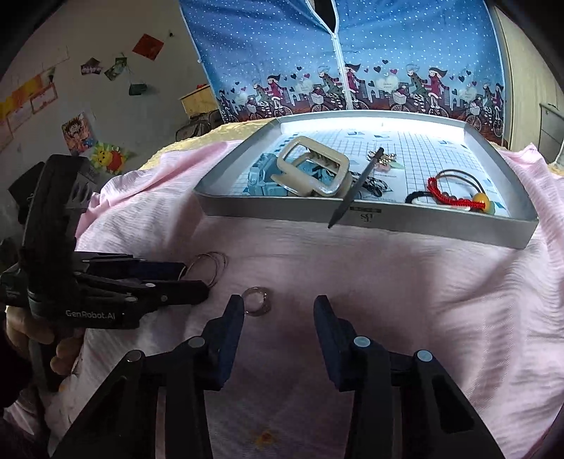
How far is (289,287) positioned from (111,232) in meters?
0.257

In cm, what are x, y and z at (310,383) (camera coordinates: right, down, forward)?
(1.6, 7.0, 9.4)

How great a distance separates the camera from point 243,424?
0.266 ft

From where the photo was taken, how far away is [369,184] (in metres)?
0.190

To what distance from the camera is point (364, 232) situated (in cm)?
15.8

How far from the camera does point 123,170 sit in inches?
62.01

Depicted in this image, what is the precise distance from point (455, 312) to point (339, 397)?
7.9cm

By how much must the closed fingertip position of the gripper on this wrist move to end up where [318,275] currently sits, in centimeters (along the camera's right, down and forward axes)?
(2.5, -1.7, 1.4)

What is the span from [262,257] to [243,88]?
44.29 inches

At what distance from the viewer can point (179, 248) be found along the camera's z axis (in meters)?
0.207

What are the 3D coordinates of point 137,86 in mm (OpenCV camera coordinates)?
(-1398, -1577, 1353)

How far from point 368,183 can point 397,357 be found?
0.545 ft

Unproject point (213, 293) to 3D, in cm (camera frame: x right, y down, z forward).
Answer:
(-4.8, 3.5, 15.2)

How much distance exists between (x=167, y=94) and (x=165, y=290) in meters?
2.550

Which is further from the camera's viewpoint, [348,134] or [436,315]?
[348,134]

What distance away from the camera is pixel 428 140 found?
23.8cm

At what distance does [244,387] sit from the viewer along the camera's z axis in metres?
0.099

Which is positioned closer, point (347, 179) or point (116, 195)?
point (347, 179)

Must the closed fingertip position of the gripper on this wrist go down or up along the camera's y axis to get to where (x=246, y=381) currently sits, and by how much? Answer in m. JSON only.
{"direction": "down", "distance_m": 0.037}

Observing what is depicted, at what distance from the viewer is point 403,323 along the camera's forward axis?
100 millimetres

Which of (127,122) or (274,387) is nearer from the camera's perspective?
(274,387)

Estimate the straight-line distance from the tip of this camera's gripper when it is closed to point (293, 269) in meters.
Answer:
0.031

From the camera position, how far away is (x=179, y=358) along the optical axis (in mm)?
62

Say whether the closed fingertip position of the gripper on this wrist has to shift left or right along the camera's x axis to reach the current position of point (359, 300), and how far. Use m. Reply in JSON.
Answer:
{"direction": "right", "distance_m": 0.047}

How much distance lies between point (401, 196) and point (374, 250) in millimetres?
74

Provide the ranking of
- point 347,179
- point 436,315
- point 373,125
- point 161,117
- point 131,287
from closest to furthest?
point 436,315 < point 131,287 < point 347,179 < point 373,125 < point 161,117

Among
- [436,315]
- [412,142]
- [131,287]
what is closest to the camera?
[436,315]
